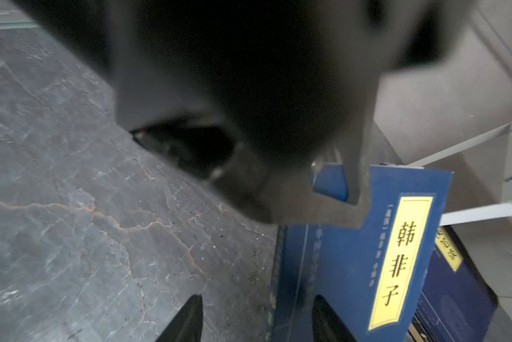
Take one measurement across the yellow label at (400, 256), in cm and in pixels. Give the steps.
Real span ≈ 8.6 cm
Edges: (381, 325), (417, 196)
Span in the image = √((417 − 381)² + (325 − 196)²) = 134 px
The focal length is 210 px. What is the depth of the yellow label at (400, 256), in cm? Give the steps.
Distance = focal length × real span / span in the image = 210 × 8.6 / 134 = 13.5 cm
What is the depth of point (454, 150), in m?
0.337
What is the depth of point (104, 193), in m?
0.228
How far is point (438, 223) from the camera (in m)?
0.145
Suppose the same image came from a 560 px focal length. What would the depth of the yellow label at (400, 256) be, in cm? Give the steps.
Distance = focal length × real span / span in the image = 560 × 8.6 / 134 = 35.9 cm
